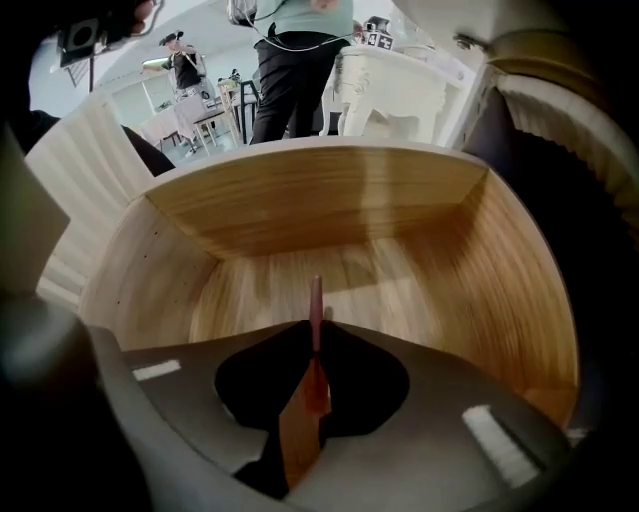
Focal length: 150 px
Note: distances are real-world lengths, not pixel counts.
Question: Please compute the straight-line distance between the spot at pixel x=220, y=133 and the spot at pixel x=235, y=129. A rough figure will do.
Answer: My estimate is 104 centimeters.

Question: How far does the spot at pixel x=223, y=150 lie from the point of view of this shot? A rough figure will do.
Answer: It's roughly 138 centimeters from the lens.

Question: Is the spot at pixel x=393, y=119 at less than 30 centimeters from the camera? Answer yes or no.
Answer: no

